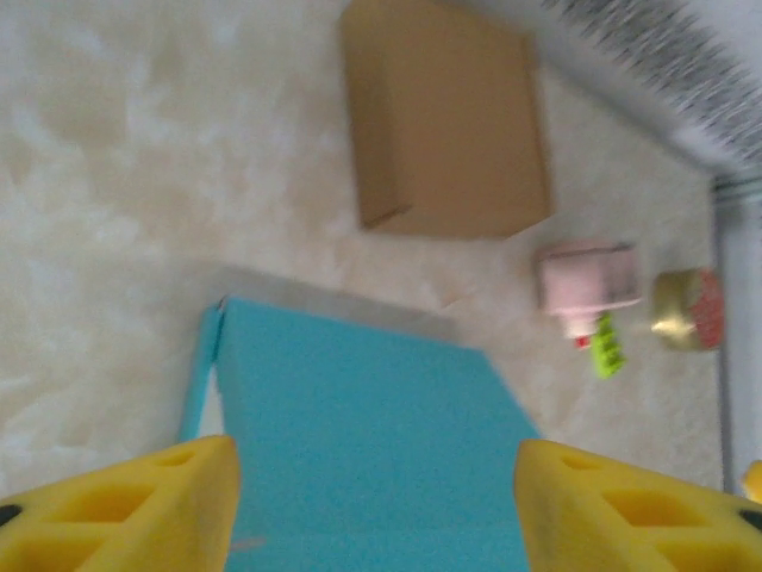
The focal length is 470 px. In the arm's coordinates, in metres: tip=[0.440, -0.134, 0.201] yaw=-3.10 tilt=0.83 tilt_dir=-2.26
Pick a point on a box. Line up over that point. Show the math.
Box: pixel (445, 113)
Going straight down, the gripper lands at: (164, 391)
Gap right in the image ≈ 0.153 m
Gap up in the image ≈ 0.180 m
Image right, in the arm's axes = (cos(yaw), sin(yaw)) = (cos(-3.10), sin(-3.10)) = (-0.999, -0.042)
Image up, in the arm's axes = (-sin(yaw), cos(yaw)) = (0.042, -0.999)
Move = gap right × image right + gap up × image up = 0.153 × (-0.999, -0.042) + 0.180 × (0.042, -0.999) = (-0.145, -0.186) m
Target = tip + move = (0.440, -0.134) + (-0.145, -0.186) = (0.295, -0.320) m
Length of the move = √((-0.145)² + (-0.186)²) = 0.236 m
Lined up before the move (within 0.02 m)? 0.236 ≥ 0.02, so no
